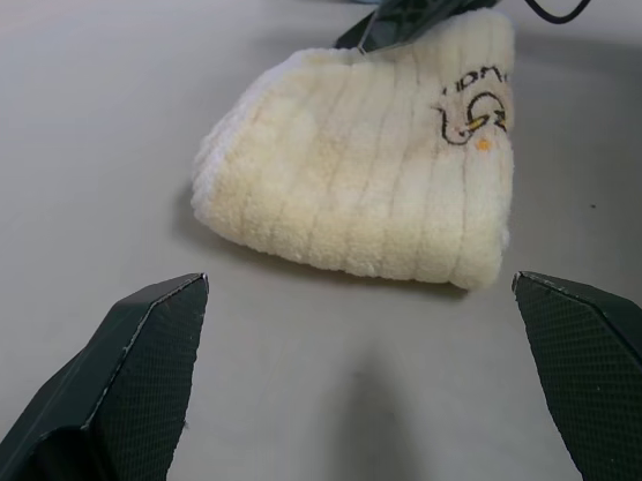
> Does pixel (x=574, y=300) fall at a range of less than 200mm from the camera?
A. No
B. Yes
B.
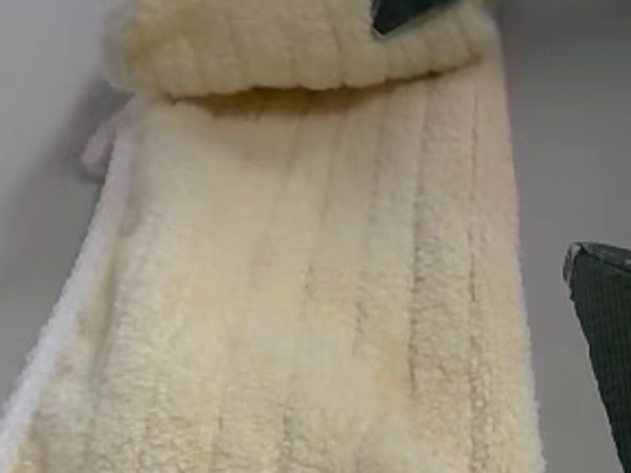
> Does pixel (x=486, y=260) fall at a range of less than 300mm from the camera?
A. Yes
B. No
A.
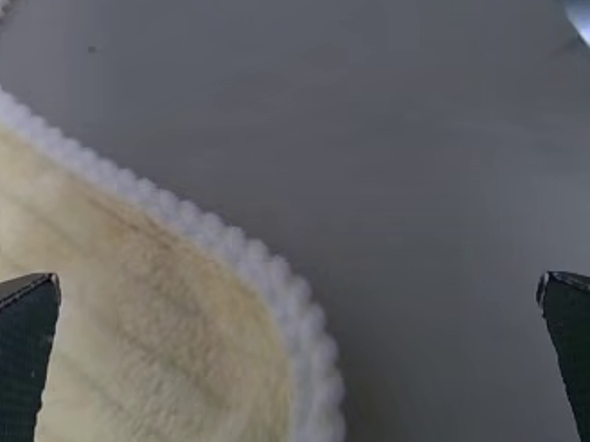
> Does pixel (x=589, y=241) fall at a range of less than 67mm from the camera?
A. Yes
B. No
B.
